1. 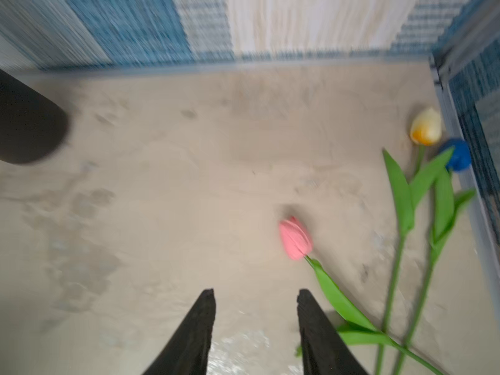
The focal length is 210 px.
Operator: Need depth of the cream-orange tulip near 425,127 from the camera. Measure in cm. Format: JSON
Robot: {"estimate_cm": 27}
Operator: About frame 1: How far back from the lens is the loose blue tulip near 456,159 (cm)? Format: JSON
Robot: {"estimate_cm": 25}
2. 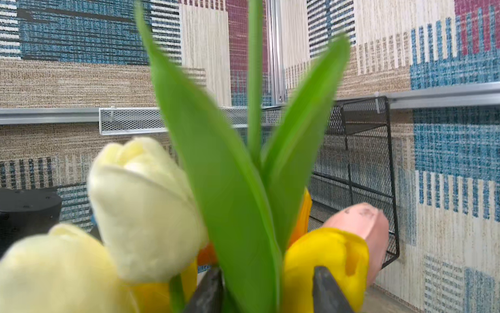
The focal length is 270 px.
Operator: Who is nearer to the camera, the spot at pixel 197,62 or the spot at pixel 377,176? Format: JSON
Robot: {"estimate": "spot at pixel 377,176"}
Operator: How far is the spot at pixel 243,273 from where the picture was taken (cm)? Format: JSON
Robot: {"estimate_cm": 9}
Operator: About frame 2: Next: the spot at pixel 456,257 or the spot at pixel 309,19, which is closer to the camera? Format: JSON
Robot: {"estimate": "spot at pixel 456,257"}
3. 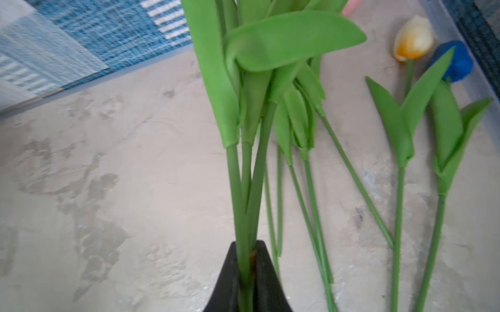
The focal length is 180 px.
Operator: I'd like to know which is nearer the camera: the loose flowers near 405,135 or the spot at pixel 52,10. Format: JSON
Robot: {"estimate": "loose flowers near 405,135"}
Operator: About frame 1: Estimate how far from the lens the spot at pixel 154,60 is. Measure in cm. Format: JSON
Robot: {"estimate_cm": 36}
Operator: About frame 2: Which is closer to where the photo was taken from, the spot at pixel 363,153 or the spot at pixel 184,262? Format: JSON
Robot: {"estimate": "spot at pixel 184,262"}
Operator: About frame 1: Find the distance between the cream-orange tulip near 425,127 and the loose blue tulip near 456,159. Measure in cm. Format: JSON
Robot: {"estimate_cm": 5}
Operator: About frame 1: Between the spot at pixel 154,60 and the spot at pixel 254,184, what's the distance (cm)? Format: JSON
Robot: {"estimate_cm": 27}
